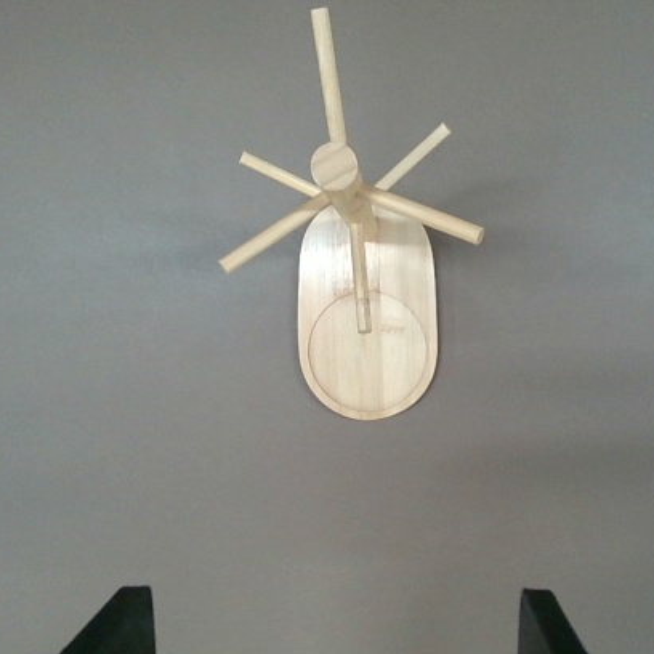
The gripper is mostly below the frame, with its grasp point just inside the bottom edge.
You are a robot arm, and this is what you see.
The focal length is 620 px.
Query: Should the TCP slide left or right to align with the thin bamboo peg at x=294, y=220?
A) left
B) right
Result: A)
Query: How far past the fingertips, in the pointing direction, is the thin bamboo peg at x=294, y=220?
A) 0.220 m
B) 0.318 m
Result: A)
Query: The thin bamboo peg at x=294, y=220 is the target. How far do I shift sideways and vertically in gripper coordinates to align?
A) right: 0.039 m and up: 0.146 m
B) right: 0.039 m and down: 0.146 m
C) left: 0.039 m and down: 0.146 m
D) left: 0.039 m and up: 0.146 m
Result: D)
